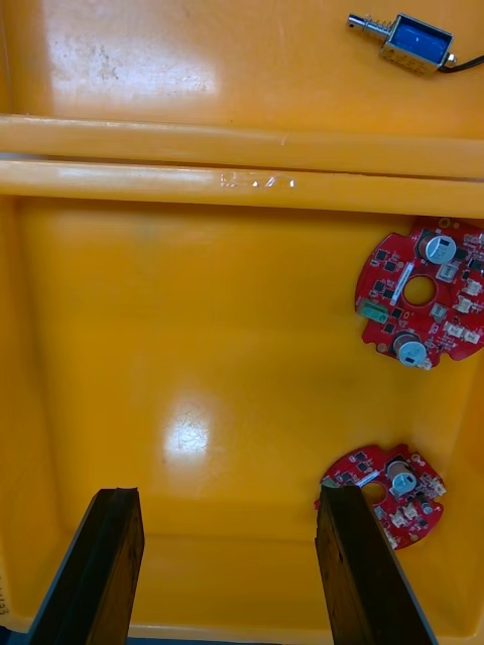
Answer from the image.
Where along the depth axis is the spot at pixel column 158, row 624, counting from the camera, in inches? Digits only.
10.7
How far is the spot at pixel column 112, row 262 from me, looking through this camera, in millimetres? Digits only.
246
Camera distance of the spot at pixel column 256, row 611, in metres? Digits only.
0.280
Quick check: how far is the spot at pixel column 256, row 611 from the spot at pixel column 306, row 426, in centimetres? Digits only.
13.6
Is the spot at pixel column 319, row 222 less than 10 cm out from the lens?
no
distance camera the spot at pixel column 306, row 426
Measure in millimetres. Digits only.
284
